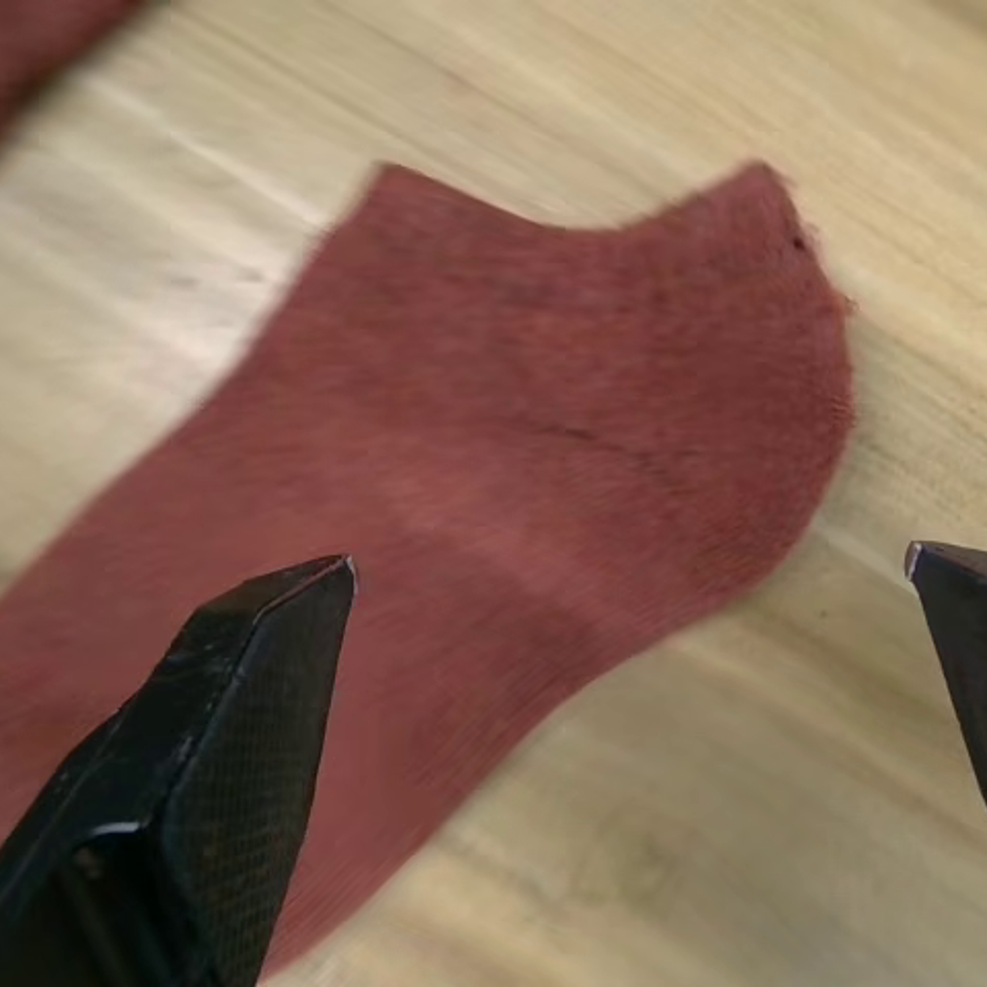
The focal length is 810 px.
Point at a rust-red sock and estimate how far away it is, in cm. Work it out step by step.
Pixel: (465, 513)
Edges: (211, 397), (556, 706)
Span in the image = √((556 − 211)² + (706 − 397)²) = 463 px
Real span ≈ 8.2 cm
Depth = focal length × real span / span in the image = 810 × 8.2 / 463 = 14.3 cm
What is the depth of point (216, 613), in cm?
7.8
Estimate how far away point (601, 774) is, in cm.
14.4
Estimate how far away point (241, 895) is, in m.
0.069
